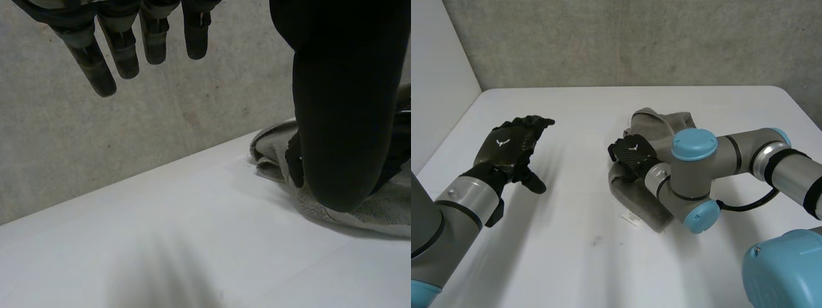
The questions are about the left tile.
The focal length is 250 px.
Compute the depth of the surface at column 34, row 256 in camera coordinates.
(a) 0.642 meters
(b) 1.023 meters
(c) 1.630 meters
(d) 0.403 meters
d
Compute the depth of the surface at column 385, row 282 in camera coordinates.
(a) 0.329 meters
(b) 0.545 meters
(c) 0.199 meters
c
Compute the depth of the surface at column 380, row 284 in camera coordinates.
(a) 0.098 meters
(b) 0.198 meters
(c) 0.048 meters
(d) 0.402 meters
b
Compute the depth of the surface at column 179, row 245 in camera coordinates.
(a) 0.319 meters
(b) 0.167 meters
a
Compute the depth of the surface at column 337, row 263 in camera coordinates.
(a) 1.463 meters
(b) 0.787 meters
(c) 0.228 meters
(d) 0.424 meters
c
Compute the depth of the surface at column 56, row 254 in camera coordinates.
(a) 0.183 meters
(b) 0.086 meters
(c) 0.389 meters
c
